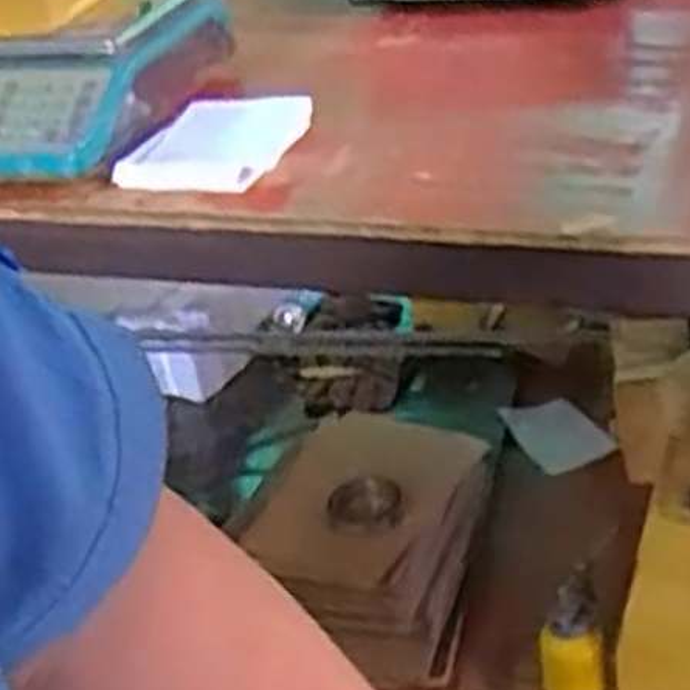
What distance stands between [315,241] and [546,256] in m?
0.175

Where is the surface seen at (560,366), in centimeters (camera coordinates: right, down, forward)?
(28.2, 2.8, 154.1)

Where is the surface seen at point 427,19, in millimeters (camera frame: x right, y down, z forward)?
(88, -349, 1263)

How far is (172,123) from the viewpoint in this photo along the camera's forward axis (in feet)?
3.378

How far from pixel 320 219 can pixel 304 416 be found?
29.43 inches

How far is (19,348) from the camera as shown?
1.101 ft

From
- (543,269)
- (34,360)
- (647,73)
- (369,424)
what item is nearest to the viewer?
(34,360)

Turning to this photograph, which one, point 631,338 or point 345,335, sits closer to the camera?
point 631,338

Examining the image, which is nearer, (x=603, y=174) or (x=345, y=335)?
(x=603, y=174)

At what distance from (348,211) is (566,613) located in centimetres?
44.8

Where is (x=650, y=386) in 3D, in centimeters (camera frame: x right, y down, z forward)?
(34.1, 4.7, 130.4)

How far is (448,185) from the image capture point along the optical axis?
36.34 inches

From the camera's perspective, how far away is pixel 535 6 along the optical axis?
1.235 m

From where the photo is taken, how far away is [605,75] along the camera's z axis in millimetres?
1119

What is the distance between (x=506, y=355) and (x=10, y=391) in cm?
129.5

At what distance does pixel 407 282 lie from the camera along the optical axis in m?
0.886

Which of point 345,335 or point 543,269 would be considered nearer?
point 543,269

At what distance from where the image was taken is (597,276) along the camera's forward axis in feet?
2.666

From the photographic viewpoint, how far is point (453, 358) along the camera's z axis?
1.637m

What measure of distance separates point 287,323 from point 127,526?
1329 mm

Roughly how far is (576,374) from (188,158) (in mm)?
734

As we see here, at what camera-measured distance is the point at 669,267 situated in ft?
2.592

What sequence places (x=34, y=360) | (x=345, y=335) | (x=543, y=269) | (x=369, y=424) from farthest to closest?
(x=345, y=335) → (x=369, y=424) → (x=543, y=269) → (x=34, y=360)
